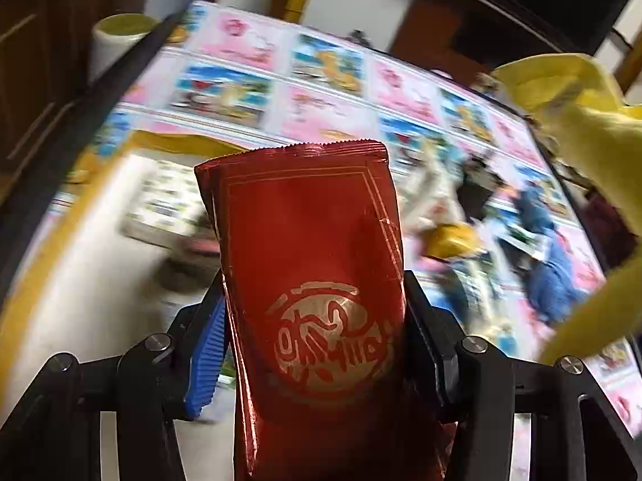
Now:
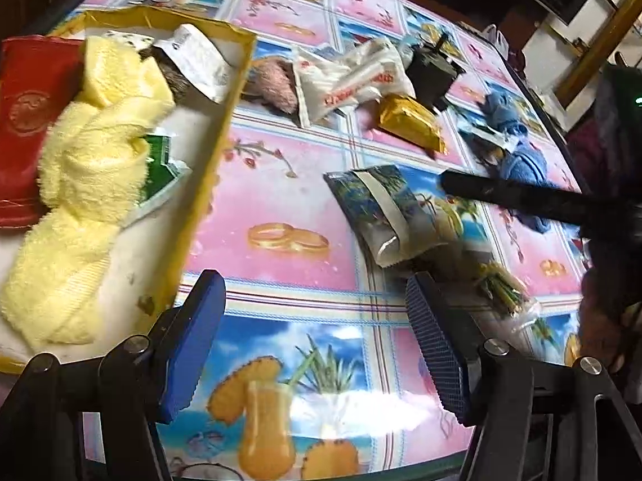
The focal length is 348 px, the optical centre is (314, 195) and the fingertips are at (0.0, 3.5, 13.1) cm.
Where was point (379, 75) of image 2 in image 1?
[433, 207]
